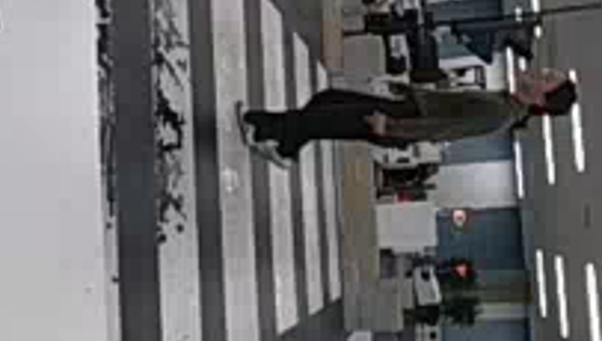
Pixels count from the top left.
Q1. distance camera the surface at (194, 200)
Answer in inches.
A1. Estimated at 112.7 in.

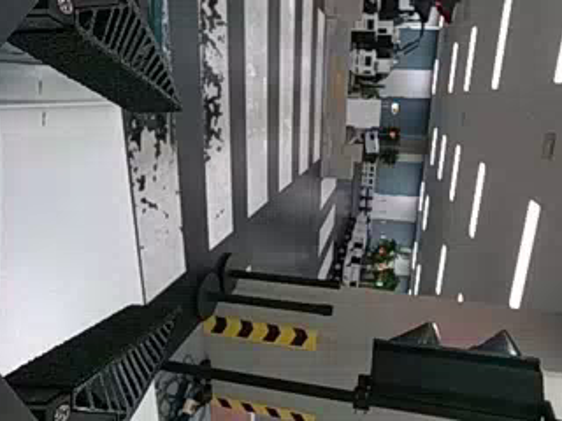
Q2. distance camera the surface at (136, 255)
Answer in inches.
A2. Estimated at 26.6 in.

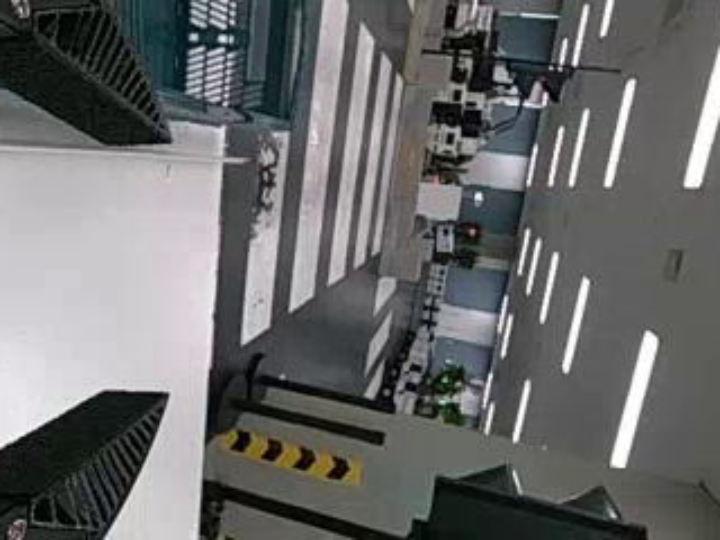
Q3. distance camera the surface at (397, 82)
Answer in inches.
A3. Estimated at 229.2 in.

